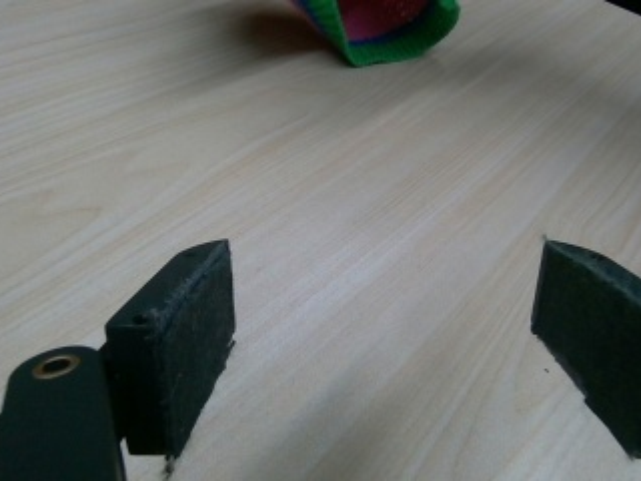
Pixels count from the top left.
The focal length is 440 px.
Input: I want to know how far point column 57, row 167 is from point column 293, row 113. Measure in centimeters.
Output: 11.3cm
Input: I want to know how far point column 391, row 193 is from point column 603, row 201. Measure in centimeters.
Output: 11.1cm
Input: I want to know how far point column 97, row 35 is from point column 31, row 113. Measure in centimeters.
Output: 7.7cm
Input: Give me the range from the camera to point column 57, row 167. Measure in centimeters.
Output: 19.6cm
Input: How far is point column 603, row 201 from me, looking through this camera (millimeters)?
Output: 213mm
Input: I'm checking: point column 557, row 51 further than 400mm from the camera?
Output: no
